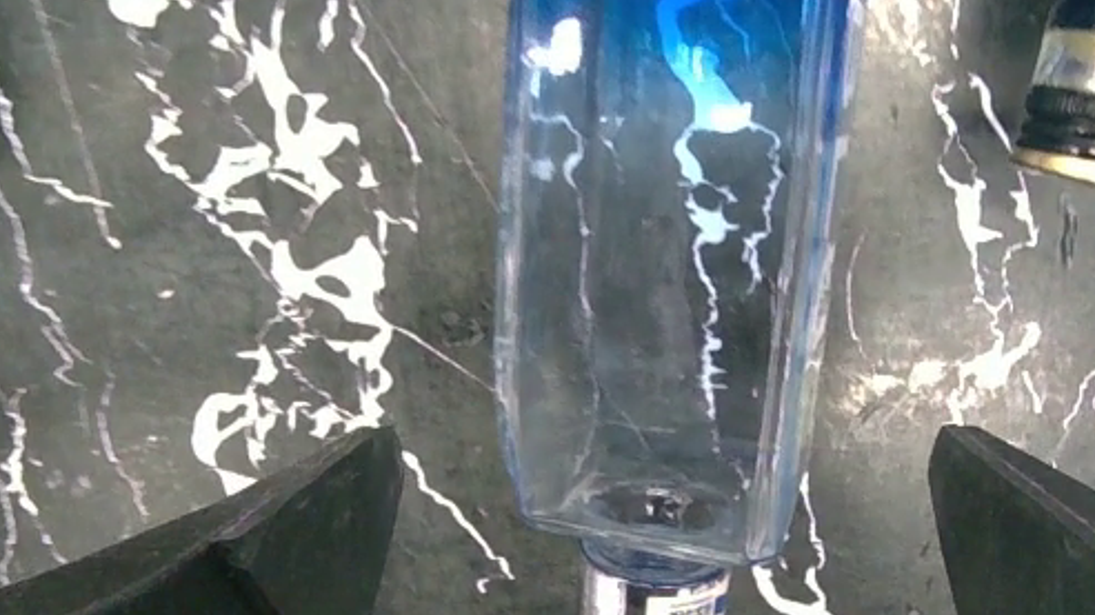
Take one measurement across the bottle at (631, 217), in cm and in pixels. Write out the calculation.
Actual span ≈ 7.8 cm
Edges: (503, 212), (829, 227)
Span in pixels = √((829 - 503)² + (227 - 212)²) = 326 px
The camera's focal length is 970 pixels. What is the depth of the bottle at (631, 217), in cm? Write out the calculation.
Depth = focal length · actual span / span in pixels = 970 · 7.8 / 326 = 23.2 cm
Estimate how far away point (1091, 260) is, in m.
0.24
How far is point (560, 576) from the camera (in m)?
0.26
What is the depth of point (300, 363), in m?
0.24
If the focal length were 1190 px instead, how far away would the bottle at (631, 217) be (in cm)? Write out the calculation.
Depth = focal length · actual span / span in pixels = 1190 · 7.8 / 326 = 28.5 cm
